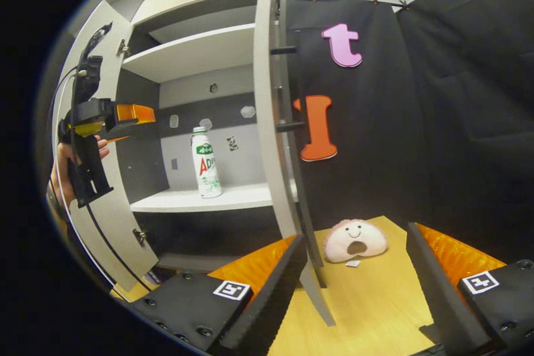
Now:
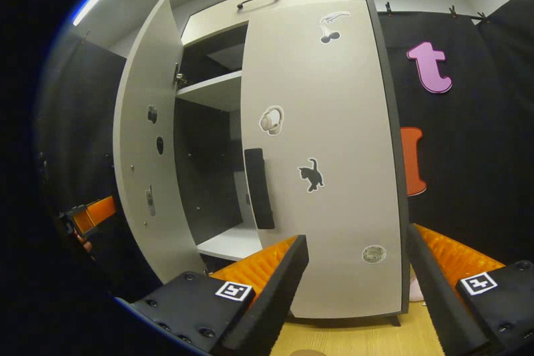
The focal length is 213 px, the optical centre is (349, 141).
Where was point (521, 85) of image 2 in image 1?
[430, 61]
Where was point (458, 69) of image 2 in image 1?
[370, 47]
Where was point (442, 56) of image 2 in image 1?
[355, 36]
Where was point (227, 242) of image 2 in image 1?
[162, 202]
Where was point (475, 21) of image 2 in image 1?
[395, 8]
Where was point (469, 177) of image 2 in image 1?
[378, 142]
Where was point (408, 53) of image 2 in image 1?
[323, 33]
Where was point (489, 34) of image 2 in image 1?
[406, 19]
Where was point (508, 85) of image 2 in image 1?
[418, 62]
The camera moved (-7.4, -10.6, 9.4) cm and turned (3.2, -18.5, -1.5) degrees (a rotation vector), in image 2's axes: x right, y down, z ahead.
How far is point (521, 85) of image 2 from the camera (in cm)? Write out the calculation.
Match in image 1: (430, 61)
Lens distortion: too large to triangulate
Depth ≈ 69.9 cm
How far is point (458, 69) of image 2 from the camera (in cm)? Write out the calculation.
Match in image 1: (370, 47)
Lens distortion: too large to triangulate
Depth ≈ 84.3 cm
